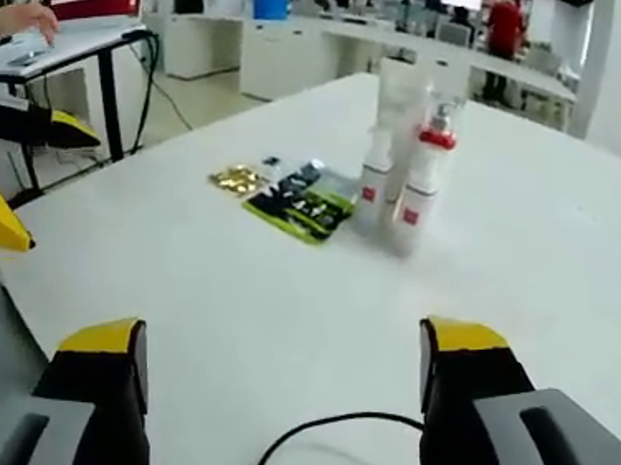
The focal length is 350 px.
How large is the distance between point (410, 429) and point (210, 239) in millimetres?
261

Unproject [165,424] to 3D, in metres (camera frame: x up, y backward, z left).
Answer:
(-0.135, -0.197, 0.092)

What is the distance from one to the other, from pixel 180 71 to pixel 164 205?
135.23 inches

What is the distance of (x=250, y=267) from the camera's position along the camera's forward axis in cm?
32.9

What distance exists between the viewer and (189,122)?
2.380 meters

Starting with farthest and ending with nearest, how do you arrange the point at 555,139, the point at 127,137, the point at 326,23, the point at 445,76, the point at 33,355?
1. the point at 326,23
2. the point at 445,76
3. the point at 127,137
4. the point at 555,139
5. the point at 33,355

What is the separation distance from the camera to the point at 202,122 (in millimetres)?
2404

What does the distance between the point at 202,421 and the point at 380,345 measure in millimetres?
149

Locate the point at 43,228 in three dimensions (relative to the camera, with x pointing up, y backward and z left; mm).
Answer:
(-9, -321, 306)

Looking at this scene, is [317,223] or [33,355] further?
[317,223]

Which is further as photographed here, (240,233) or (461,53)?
(461,53)

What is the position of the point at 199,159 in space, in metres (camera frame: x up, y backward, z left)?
(0.106, -0.491, 0.165)

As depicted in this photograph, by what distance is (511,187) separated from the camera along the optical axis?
0.523m

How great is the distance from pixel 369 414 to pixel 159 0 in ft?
14.743

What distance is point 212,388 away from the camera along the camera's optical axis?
0.744ft

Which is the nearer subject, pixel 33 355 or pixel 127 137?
pixel 33 355

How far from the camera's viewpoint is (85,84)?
1.455m

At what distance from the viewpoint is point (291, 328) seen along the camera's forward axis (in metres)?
0.279

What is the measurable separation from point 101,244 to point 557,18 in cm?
661.0

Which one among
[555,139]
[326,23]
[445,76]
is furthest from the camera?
[326,23]

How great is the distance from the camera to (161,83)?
3129 mm

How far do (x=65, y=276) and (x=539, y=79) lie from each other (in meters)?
2.867

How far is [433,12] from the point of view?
4317mm
